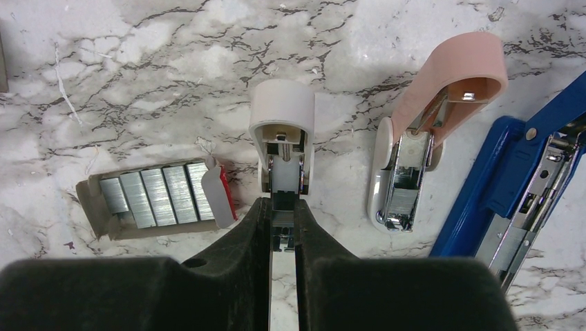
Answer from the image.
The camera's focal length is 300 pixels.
<question>What forward advance puts the fingertips level with the blue stapler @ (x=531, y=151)? Give it in millimeters.</question>
<answer>12 mm</answer>
<question>Is the target, the blue stapler, left or right of where the fingers are?</question>
<answer>right</answer>
